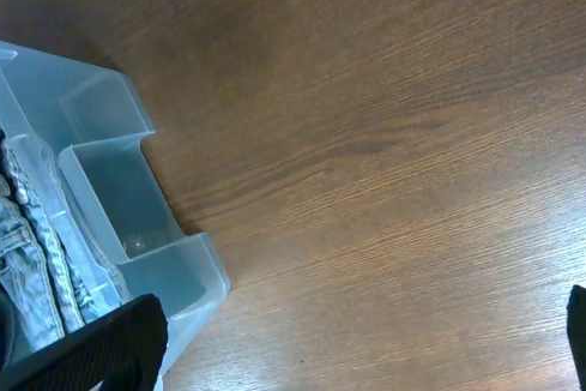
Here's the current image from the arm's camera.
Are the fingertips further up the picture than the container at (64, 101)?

no

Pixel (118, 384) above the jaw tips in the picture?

no

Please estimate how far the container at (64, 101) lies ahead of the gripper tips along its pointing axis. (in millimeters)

281

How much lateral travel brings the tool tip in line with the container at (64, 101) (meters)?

0.269 to the left

